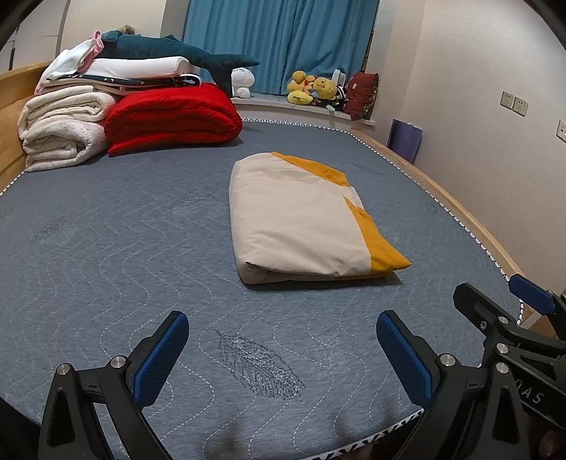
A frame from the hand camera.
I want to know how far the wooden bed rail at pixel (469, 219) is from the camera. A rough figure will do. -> The depth is 0.66 meters.
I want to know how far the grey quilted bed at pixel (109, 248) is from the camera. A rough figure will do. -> The depth is 0.36 meters.
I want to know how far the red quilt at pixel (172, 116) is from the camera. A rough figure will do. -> The depth is 0.72 meters.
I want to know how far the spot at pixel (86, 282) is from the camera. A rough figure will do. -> The depth is 0.29 meters.
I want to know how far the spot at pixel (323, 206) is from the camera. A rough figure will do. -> The depth is 0.44 meters.
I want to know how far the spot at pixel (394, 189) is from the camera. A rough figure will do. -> The depth is 0.80 meters.
